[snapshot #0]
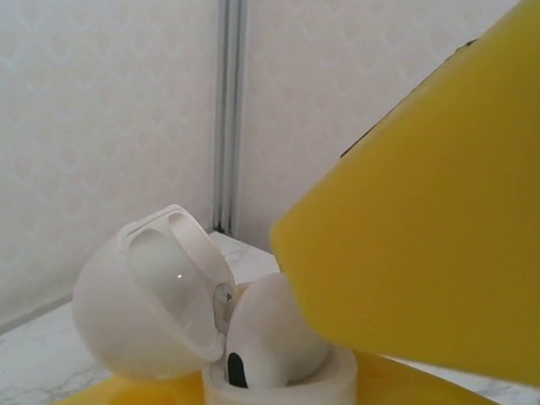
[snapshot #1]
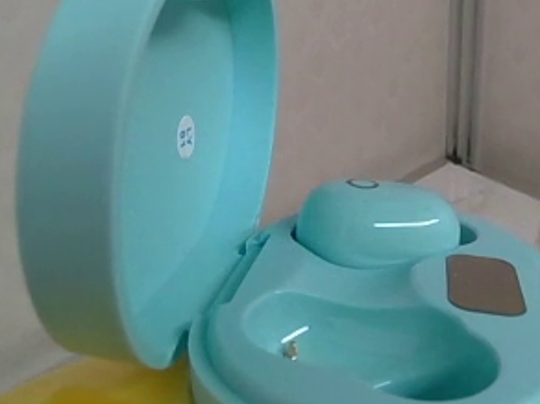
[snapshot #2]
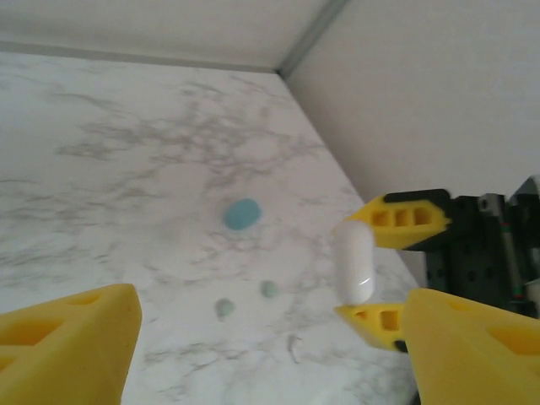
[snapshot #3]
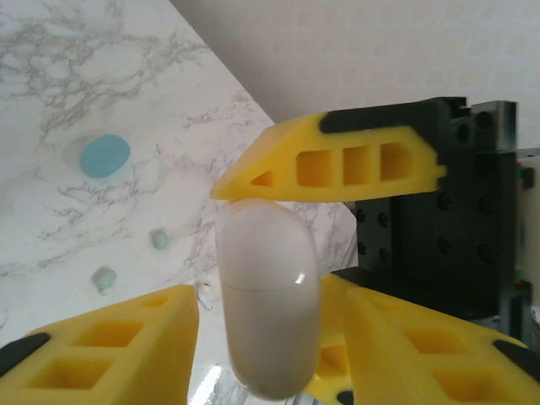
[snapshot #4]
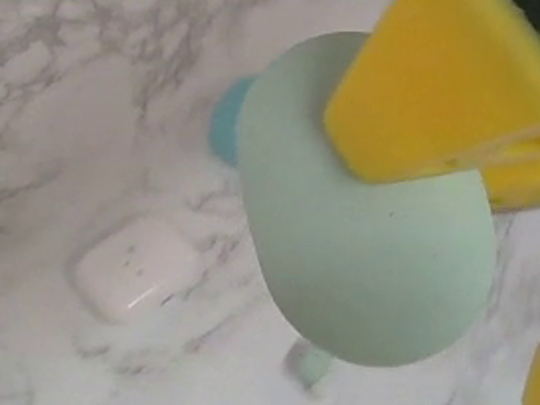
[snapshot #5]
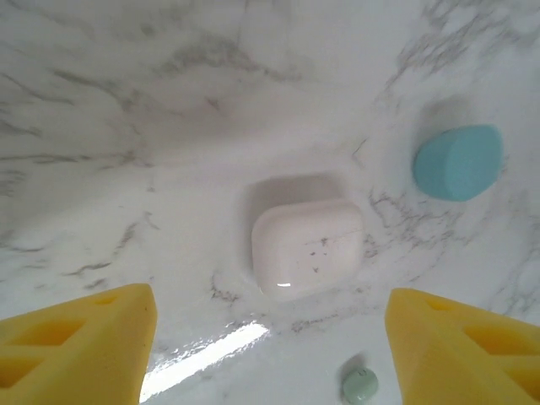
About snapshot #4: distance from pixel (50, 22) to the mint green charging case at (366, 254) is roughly 41.5 centimeters
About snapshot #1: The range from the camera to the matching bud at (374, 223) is 8.9 centimeters.
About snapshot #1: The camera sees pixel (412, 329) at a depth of 7.6 centimeters.
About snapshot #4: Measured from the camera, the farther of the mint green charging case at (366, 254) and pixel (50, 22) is pixel (50, 22).
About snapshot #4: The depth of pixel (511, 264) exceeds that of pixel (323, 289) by 30.9 centimeters.
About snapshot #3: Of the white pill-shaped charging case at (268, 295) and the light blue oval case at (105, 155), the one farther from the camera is the light blue oval case.
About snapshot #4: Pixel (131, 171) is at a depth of 43.7 centimeters.
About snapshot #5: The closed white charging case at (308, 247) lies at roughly 14.5 centimeters from the camera.
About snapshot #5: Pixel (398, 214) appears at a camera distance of 20.1 centimeters.
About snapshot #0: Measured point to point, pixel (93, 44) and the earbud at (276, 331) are 62.5 centimeters apart.
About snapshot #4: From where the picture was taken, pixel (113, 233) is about 41.3 centimeters away.
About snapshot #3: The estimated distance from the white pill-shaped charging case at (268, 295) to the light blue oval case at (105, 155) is 37.6 centimeters.
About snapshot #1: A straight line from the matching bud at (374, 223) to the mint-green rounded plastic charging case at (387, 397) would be 3.2 centimeters long.
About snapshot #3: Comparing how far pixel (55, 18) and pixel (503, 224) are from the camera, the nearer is pixel (503, 224).
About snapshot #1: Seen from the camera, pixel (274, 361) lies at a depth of 6.7 centimeters.
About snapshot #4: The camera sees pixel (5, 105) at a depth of 44.9 centimeters.
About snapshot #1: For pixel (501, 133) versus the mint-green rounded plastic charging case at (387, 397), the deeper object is pixel (501, 133).
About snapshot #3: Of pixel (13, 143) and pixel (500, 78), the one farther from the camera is pixel (500, 78).
